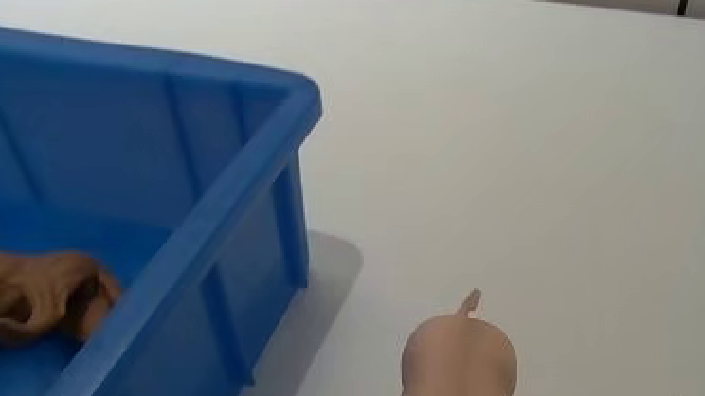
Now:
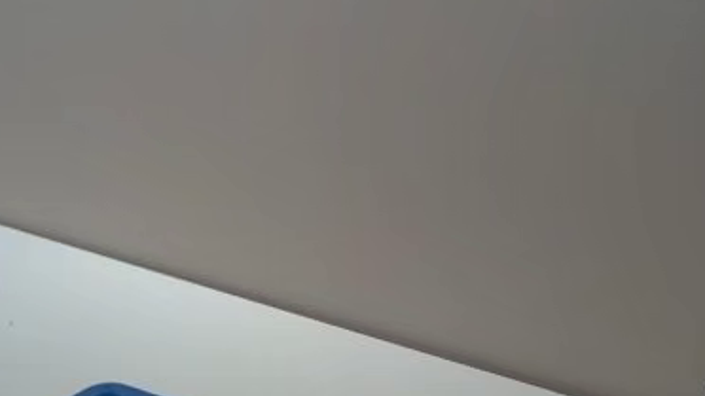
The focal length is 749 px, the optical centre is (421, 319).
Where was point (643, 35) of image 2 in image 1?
out of view
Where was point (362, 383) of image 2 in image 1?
[258, 21]
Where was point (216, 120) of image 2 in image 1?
out of view
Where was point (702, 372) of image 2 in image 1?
out of view
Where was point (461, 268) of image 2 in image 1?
out of view
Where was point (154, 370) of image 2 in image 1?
out of view
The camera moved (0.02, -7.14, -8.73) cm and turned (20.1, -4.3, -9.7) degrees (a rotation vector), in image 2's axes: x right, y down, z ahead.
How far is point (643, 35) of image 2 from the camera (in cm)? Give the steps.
Same point in image 1: out of view, so can't triangulate
Estimated depth ~ 45.8 cm
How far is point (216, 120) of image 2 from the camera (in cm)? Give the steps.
Same point in image 1: out of view, so can't triangulate
Estimated depth ~ 60.1 cm
